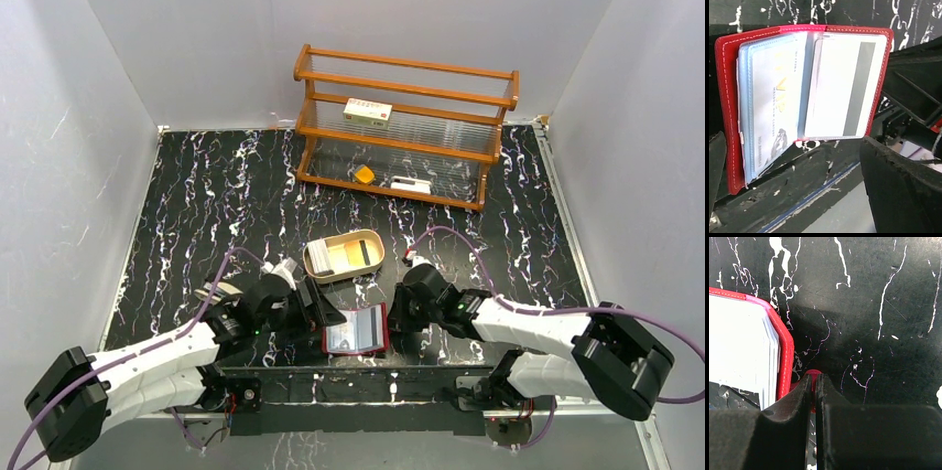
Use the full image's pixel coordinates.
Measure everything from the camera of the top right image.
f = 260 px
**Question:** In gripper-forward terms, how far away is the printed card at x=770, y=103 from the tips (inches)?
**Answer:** 1.2 in

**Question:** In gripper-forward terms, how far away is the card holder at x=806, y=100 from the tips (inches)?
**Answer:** 2.2 in

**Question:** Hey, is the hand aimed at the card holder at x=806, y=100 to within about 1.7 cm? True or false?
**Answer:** false

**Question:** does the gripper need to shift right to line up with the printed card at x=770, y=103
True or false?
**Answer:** false

